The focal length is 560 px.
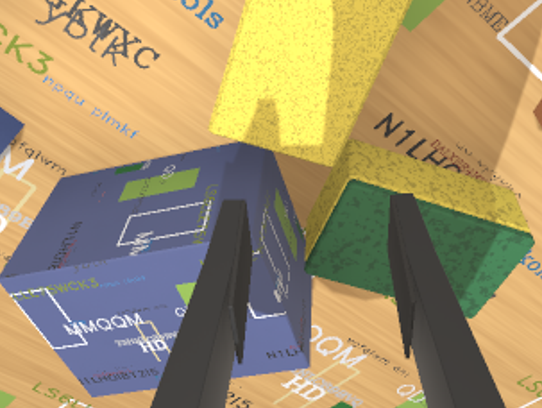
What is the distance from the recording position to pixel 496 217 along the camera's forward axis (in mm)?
274

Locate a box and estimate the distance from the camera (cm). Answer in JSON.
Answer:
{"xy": [145, 263], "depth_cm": 25.2}

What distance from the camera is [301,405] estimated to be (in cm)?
45.2

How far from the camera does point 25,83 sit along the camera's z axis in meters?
0.279

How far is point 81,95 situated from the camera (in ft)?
0.924

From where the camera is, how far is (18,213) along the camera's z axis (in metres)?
0.340

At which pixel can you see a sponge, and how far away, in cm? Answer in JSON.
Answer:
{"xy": [310, 42], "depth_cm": 21.7}
